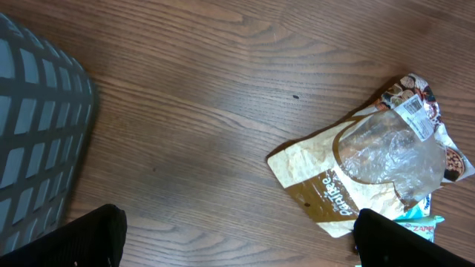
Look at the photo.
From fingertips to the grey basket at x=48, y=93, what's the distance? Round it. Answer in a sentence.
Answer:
The straight-line distance between the gripper tips and the grey basket is 18 centimetres.
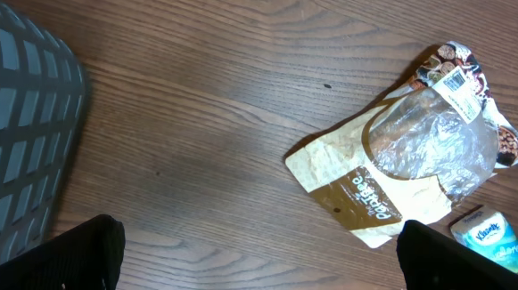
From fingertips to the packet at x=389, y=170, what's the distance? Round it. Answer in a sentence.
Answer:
The straight-line distance between the gripper tips and the packet at x=389, y=170 is 22 centimetres.
